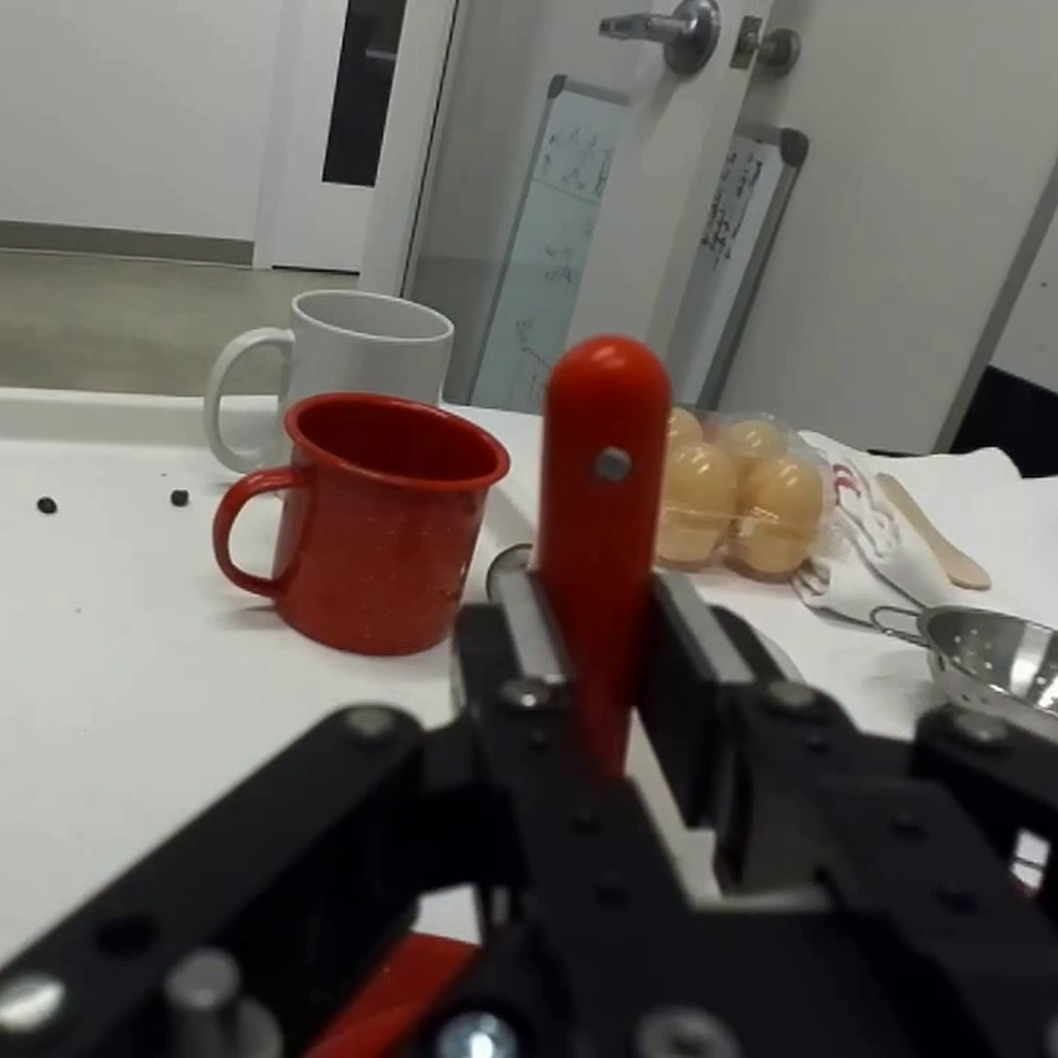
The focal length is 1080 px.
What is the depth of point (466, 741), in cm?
12.9
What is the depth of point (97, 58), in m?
2.933
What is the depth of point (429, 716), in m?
0.393
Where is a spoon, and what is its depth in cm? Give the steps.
Location: (609, 441)
Edge pixels: (535, 548), (655, 560)
Apparent span = sqrt((655 - 535)^2 + (560 - 548)^2) = 121 px
Actual span: about 1.8 cm
Distance from the camera = focal length * actual span / apparent span = 1080 * 1.8 / 121 = 16.1 cm
